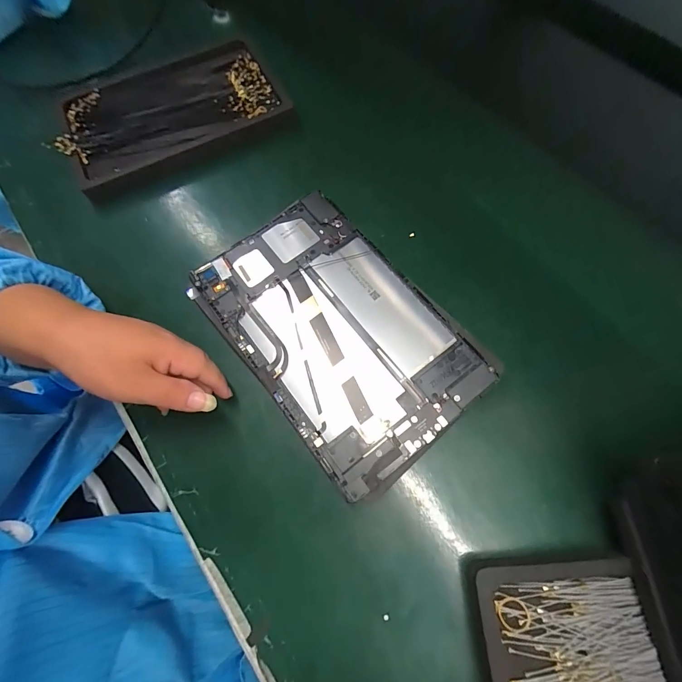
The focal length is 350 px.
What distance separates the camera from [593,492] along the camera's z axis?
0.26 m

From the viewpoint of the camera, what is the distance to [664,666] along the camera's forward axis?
21.2 cm

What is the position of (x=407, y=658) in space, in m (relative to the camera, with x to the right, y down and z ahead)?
(0.046, 0.220, 0.241)

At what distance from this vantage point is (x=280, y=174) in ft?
1.38

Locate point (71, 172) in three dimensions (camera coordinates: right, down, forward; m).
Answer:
(-0.289, -0.181, 0.373)

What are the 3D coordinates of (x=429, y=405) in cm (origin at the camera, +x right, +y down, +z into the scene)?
(6.8, 4.9, 26.7)

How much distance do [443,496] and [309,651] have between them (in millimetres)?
145

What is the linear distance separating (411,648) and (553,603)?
10.1 cm

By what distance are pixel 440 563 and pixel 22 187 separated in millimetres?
563

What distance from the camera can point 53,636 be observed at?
16.9 cm

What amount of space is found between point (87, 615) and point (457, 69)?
1.06m

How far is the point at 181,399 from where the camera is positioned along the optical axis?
0.825 feet

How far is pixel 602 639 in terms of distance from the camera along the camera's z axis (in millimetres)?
223

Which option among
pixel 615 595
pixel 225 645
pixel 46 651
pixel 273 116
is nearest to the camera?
pixel 46 651

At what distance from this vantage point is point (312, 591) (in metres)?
0.26

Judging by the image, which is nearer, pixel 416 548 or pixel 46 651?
pixel 46 651

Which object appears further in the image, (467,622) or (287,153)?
(287,153)

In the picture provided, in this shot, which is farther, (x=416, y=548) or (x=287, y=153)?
(x=287, y=153)

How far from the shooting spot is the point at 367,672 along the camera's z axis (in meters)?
0.24

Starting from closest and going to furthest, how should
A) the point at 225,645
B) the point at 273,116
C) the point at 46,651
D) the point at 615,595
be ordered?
1. the point at 46,651
2. the point at 615,595
3. the point at 225,645
4. the point at 273,116

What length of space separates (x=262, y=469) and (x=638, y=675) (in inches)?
10.83

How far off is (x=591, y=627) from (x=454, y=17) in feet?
3.10

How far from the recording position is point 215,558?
0.874 feet
